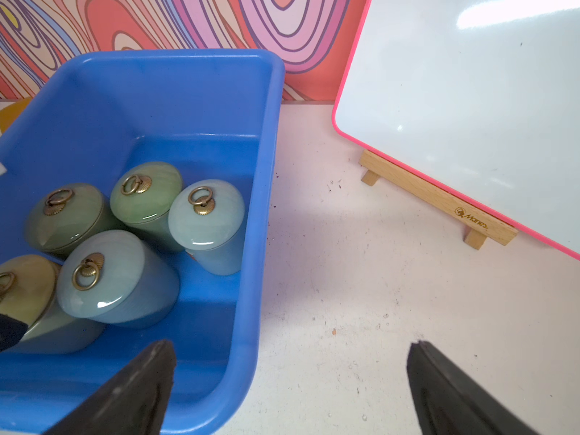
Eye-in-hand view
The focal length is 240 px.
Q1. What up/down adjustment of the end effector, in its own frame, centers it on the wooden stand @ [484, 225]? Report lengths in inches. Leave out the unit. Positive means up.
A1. -1.9

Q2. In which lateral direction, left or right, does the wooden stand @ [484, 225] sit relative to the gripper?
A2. right

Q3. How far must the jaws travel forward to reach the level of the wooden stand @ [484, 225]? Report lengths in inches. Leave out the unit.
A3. 7.5

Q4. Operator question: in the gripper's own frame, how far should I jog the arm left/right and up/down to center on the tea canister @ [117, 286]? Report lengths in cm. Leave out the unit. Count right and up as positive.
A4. -16.3, -6.2

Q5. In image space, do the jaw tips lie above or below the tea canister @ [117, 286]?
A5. below

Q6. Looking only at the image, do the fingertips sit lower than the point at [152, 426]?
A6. no

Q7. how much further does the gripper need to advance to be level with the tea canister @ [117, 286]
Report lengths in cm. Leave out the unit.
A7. 10.7

